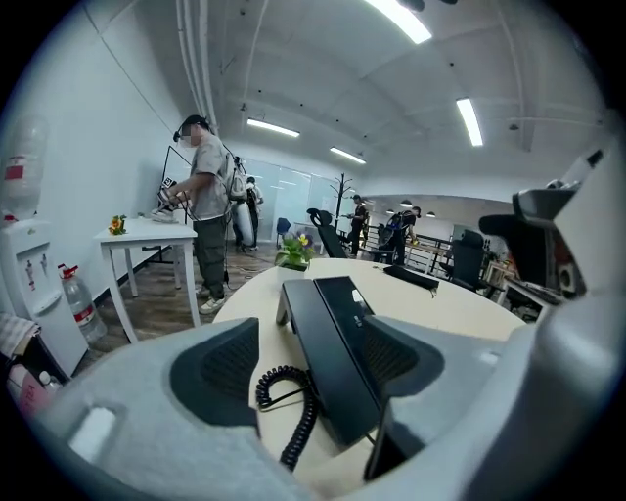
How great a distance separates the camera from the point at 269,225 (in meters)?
4.454

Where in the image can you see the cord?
(309, 413)

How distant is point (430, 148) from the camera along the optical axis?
10.050ft

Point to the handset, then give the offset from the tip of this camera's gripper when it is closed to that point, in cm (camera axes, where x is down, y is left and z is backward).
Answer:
(329,362), offset (5.6, -0.8, -1.1)

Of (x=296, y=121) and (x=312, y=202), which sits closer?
(x=296, y=121)

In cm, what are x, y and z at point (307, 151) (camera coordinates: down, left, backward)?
(-317.6, 16.3, -435.0)

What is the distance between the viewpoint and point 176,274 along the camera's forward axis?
51.45 inches

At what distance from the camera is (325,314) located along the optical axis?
0.167m

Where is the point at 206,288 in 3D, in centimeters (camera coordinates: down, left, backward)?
(42.3, 110.7, -133.2)

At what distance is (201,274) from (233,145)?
13.089 ft

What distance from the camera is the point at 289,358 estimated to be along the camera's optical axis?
0.175 m

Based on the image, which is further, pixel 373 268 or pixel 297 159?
pixel 297 159

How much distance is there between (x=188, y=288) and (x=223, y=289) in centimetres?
46.9

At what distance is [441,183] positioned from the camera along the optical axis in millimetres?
3042

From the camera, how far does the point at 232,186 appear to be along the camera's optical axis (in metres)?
1.081

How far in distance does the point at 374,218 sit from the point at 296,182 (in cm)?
340.8

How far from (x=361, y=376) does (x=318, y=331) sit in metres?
0.063

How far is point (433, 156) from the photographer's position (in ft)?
10.042

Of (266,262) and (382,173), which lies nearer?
(266,262)
